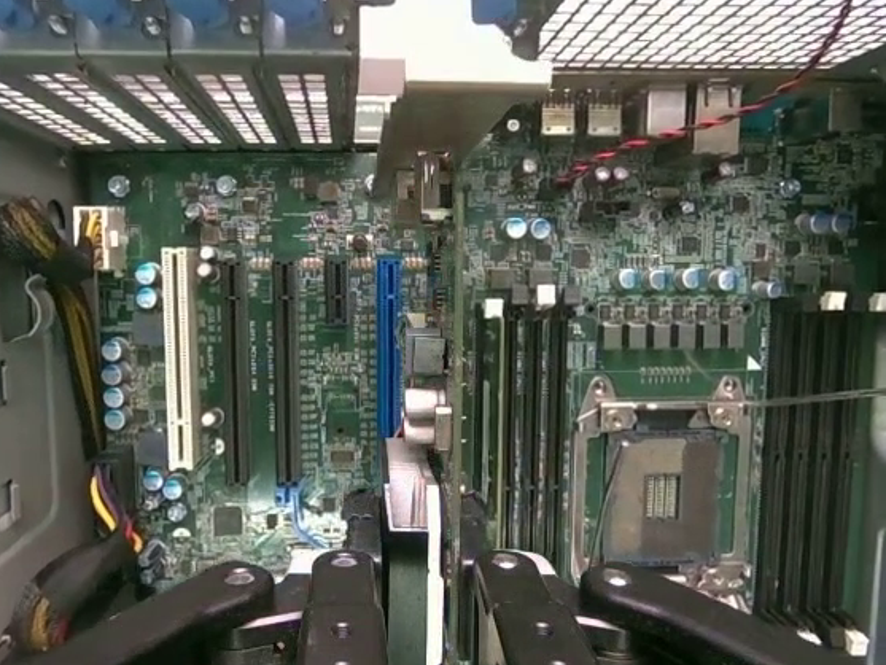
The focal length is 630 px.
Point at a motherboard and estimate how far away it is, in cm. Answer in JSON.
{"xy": [296, 373], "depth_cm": 25.3}
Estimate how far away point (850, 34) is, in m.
0.181
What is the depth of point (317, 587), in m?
0.098
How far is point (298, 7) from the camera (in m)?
0.131
